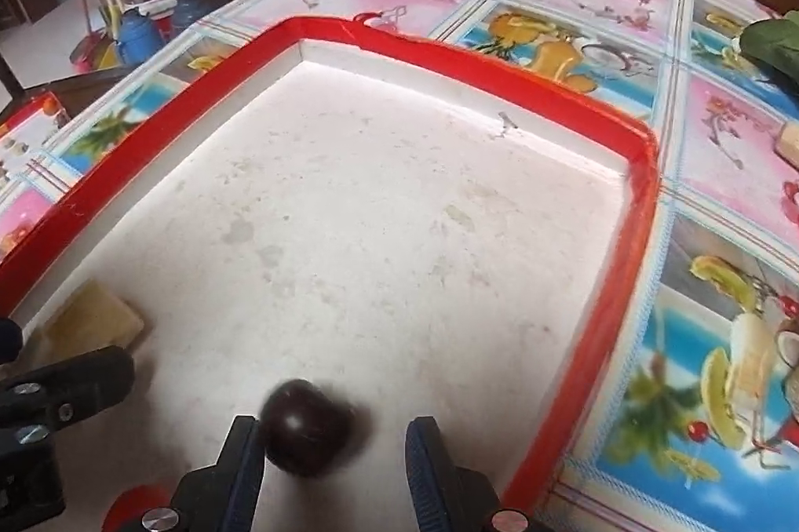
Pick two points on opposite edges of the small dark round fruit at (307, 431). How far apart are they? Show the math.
Actual span ~ 2.5 cm
Edges: (286, 472), (327, 394)
Apparent span = sqrt((327 - 286)**2 + (472 - 394)**2) = 88 px
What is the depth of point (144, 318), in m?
0.17
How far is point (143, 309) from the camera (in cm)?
17.7
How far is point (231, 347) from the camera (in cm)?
16.3
